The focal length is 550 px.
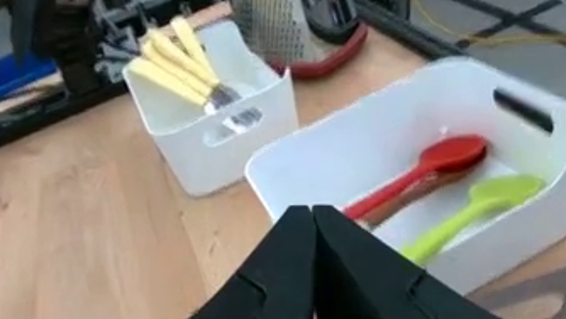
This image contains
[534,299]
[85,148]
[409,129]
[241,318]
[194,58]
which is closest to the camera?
[241,318]

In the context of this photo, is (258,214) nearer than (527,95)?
No

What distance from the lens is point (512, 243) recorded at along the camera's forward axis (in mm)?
351

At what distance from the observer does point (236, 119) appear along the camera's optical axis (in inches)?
19.14

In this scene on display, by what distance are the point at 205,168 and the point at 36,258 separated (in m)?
0.19

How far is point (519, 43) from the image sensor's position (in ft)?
7.60

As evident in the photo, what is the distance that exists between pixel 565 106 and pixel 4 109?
2.394 feet

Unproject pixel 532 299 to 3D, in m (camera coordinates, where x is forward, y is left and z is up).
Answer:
(0.268, -0.118, -0.066)

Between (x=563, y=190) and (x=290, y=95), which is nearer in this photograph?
(x=563, y=190)

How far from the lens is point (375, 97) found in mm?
427

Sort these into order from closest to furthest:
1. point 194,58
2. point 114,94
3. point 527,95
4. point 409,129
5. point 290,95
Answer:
point 527,95
point 409,129
point 290,95
point 194,58
point 114,94

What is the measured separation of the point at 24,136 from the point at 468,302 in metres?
0.77

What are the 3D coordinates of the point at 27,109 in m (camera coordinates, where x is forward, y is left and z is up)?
(0.748, 0.357, 0.070)

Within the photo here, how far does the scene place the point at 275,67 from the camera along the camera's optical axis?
64.7 cm

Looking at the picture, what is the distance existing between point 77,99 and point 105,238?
11.84 inches

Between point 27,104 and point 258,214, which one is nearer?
point 258,214

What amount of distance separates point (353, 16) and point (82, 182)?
373 mm

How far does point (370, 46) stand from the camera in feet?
2.21

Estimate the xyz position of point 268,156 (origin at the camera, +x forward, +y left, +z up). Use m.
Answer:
(0.407, 0.011, 0.002)

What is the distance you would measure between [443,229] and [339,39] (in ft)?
1.21

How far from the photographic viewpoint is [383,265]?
7.8cm

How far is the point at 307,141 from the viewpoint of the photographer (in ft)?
1.37

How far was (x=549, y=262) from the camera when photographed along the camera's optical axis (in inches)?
14.42
